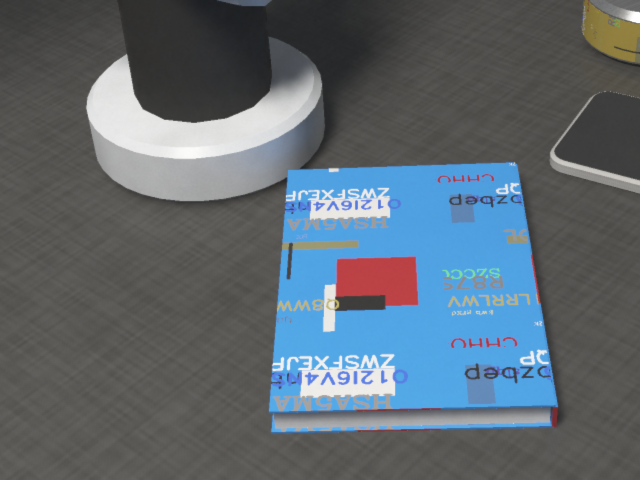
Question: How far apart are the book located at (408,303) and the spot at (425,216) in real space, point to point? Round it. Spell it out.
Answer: Six centimetres.

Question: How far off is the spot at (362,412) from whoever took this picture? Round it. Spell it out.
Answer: Fifty-two centimetres.

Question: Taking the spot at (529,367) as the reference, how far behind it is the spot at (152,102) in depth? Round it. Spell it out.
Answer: Thirteen centimetres.

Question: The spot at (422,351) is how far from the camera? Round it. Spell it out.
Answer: Fifty-four centimetres.

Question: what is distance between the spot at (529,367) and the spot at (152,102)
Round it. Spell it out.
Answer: Twenty-five centimetres.

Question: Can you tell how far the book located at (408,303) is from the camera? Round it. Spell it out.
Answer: Fifty-seven centimetres.

